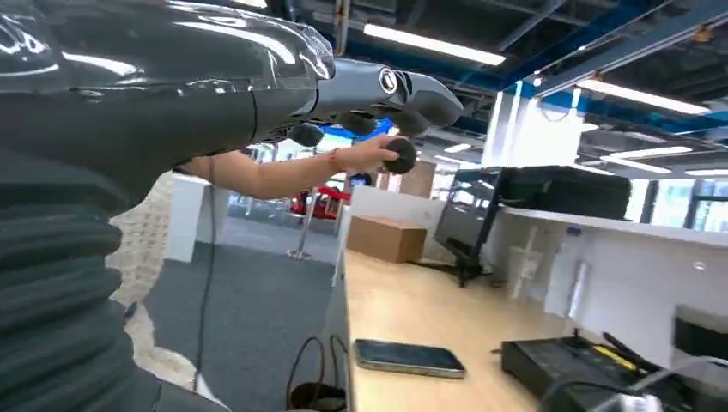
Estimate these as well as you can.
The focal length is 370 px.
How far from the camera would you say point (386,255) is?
I'd say 48.1 inches.
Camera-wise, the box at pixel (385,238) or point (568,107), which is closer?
The box at pixel (385,238).
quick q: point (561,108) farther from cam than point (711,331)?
yes
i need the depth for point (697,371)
Somewhere near 18.1 inches.
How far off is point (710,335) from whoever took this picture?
It's roughly 17.7 inches from the lens.
